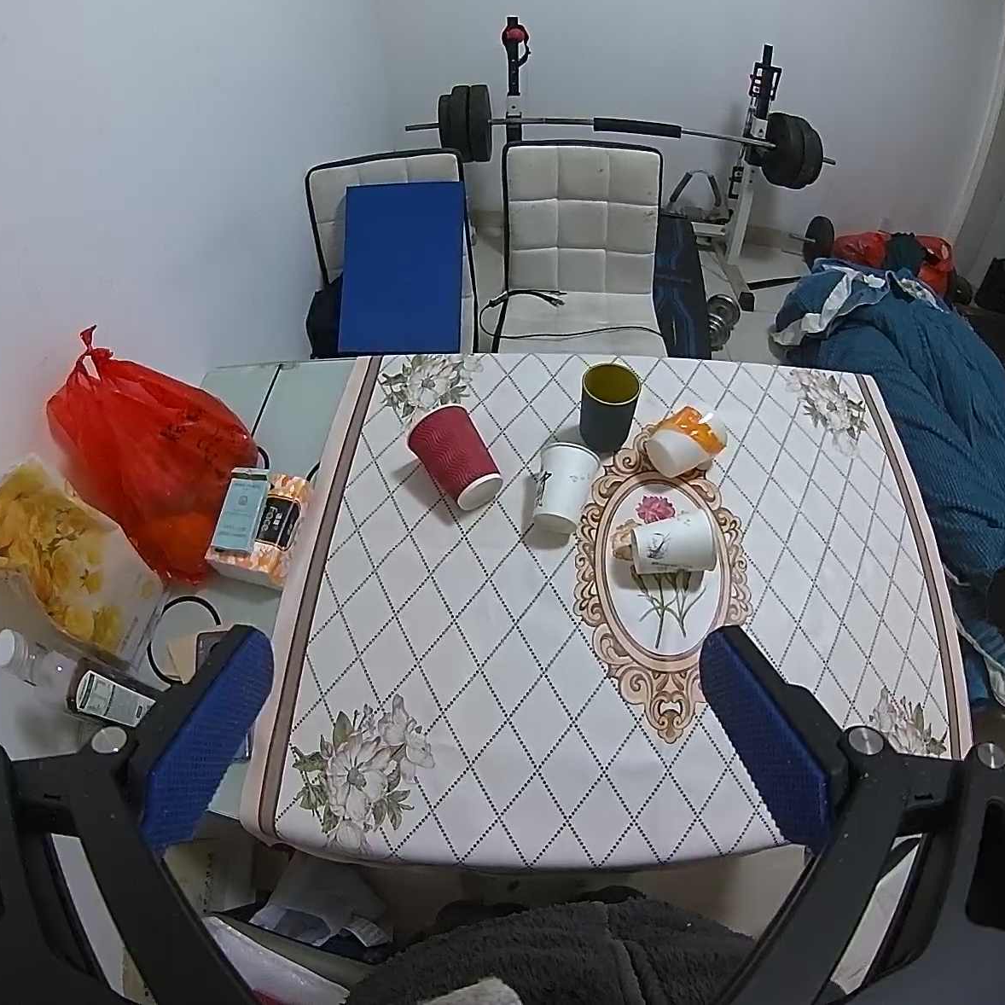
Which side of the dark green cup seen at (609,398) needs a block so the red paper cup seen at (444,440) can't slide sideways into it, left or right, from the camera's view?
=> left
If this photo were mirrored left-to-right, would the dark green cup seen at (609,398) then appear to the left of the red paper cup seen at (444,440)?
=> yes
